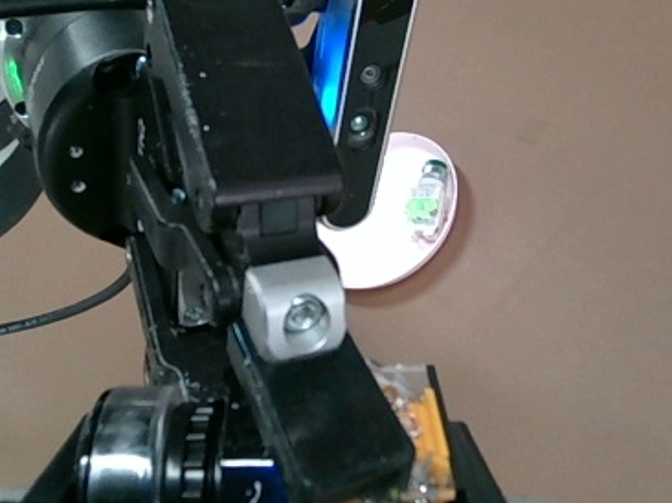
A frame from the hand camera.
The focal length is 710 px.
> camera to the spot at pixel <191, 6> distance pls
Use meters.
0.150 meters.
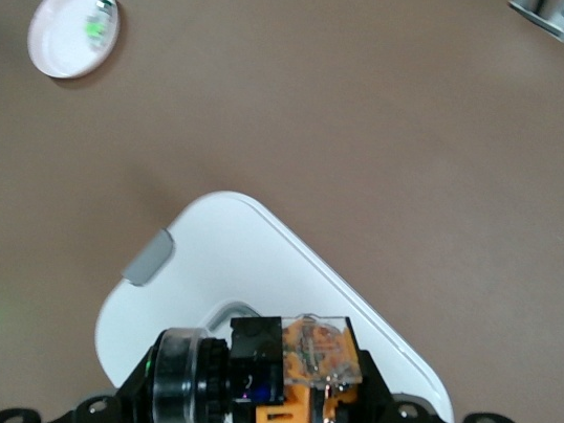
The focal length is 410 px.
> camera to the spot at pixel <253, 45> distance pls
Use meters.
0.619 meters.
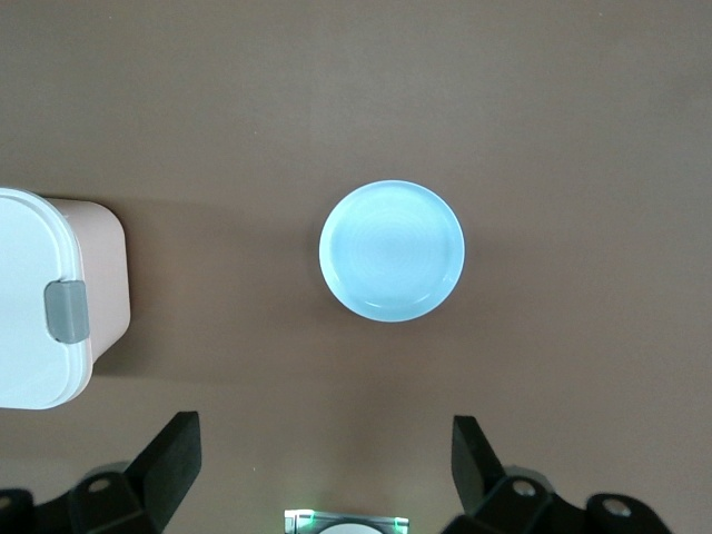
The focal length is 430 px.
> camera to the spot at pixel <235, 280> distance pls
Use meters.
0.585 meters.
